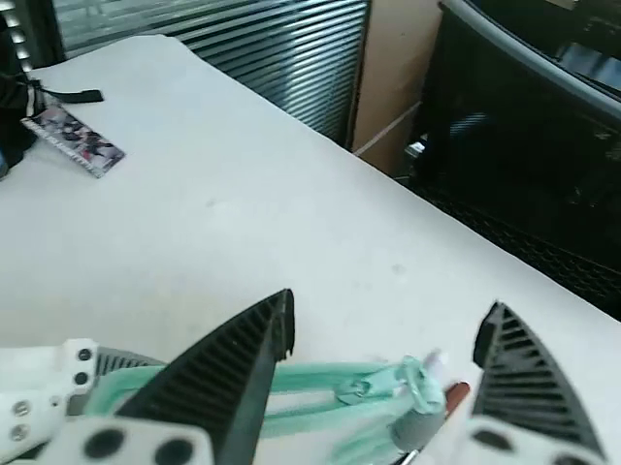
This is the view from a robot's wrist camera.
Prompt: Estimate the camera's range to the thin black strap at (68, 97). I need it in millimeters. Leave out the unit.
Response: 581

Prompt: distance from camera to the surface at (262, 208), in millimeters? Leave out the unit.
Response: 516

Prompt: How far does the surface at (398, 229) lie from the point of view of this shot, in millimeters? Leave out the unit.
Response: 533

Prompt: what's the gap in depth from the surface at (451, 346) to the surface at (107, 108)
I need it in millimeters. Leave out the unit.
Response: 148

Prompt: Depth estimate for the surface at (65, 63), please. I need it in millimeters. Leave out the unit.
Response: 641

